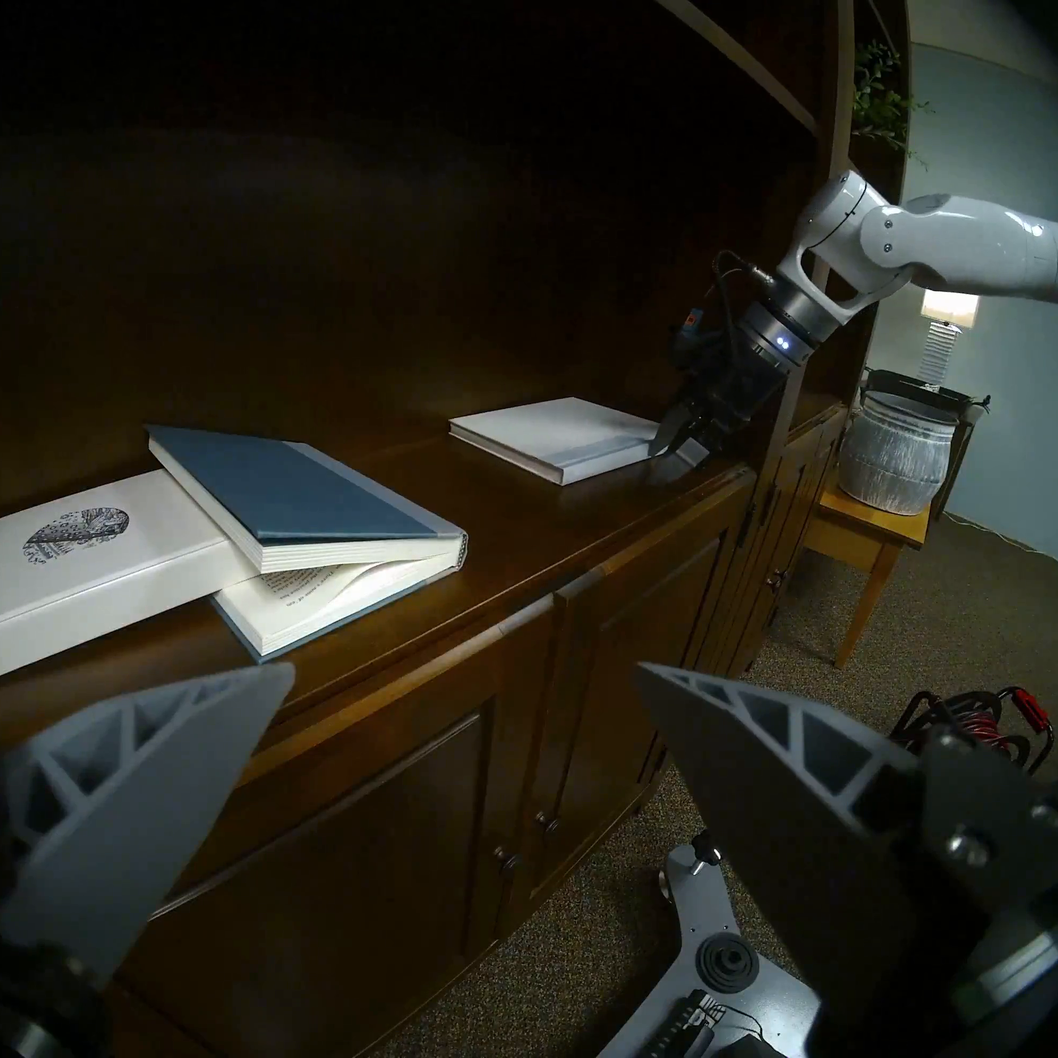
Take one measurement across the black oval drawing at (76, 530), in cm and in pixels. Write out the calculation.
Real size ≈ 7.4 cm
Edge pixels: (22, 549), (126, 514)
Size in pixels = √((126 - 22)² + (549 - 514)²) = 110 px
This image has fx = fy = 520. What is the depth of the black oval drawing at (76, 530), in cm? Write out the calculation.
Depth = focal length × real size / size in pixels = 520 × 7.4 / 110 = 35.0 cm
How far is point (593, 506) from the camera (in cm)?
49.5
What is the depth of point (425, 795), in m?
0.36
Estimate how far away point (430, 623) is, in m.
0.33
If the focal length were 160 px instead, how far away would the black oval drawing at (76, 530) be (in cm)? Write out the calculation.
Depth = focal length × real size / size in pixels = 160 × 7.4 / 110 = 10.8 cm
